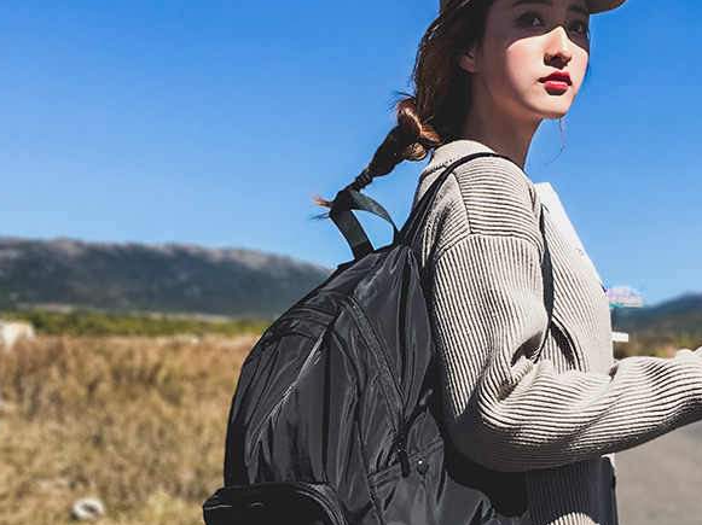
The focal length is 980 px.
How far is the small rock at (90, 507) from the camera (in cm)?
694.1
